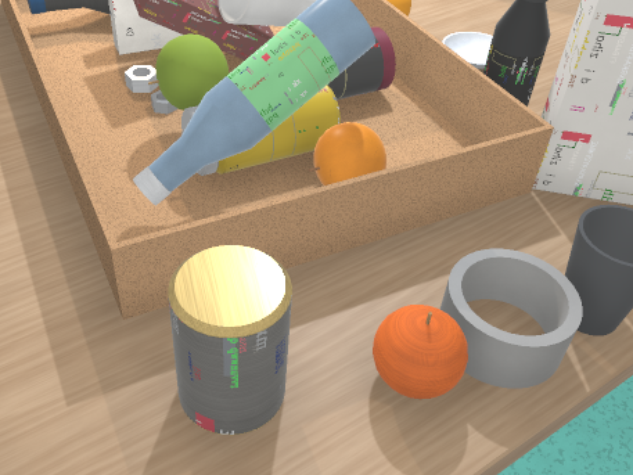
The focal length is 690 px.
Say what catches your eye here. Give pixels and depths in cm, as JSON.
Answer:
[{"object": "box", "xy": [186, 2], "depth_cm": 69.9}]

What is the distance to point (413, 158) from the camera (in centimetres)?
69.5

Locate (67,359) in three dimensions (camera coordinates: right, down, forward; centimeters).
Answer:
(-18.0, 8.8, 49.0)

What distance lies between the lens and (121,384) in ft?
1.571

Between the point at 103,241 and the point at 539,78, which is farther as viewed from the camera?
the point at 539,78

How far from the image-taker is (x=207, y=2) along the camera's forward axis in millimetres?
735

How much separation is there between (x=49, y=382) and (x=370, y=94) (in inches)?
18.63

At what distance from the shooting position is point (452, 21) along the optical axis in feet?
3.081

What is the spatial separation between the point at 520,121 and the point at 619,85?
0.299 ft

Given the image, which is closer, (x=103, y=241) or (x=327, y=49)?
(x=103, y=241)

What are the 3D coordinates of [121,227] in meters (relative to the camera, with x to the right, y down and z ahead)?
(-0.170, -0.008, 0.590)

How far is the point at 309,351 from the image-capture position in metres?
0.513

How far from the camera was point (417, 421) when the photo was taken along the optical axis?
477mm

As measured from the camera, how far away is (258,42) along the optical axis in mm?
777

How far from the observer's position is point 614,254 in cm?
54.9

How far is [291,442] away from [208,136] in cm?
25.0

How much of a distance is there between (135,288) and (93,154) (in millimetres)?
216
